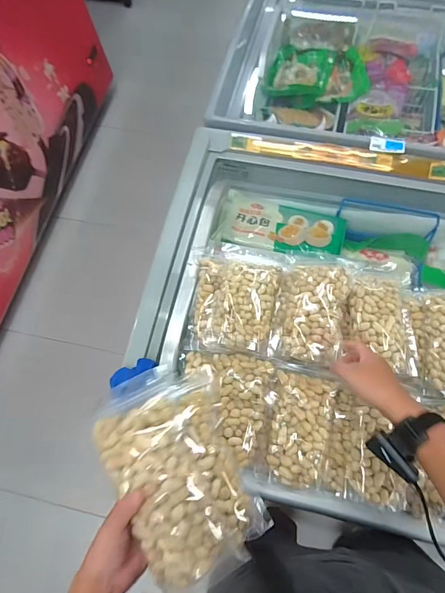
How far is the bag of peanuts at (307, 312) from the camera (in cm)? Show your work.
Opposite edges: (313, 261), (313, 363)
True span ≈ 19.7 cm
Apparent span = 363 - 261 = 102 px
Focal length ≈ 360 px
Depth = focal length * true span / apparent span = 360 * 19.7 / 102 = 69.5 cm
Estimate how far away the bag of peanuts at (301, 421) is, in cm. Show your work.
Opposite edges: (306, 374), (289, 486)
True span ≈ 20.5 cm
Apparent span = sqrt((306 - 289)^2 + (486 - 374)^2) = 113 px
Depth = focal length * true span / apparent span = 360 * 20.5 / 113 = 65.3 cm
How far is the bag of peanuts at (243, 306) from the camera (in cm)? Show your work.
Opposite edges: (243, 246), (223, 350)
True span ≈ 21.3 cm
Apparent span = sqrt((243 - 223)^2 + (350 - 246)^2) = 106 px
Depth = focal length * true span / apparent span = 360 * 21.3 / 106 = 72.3 cm
